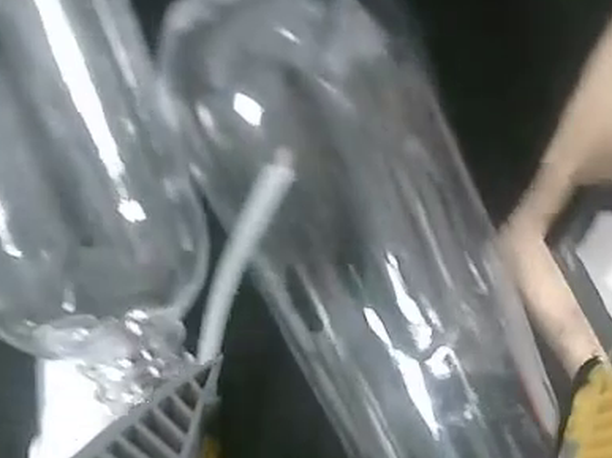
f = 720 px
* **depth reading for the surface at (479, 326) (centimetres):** 15
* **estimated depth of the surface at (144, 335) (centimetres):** 15
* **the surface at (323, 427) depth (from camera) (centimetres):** 17
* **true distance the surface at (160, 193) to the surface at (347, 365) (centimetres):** 5
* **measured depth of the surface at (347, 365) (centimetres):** 15
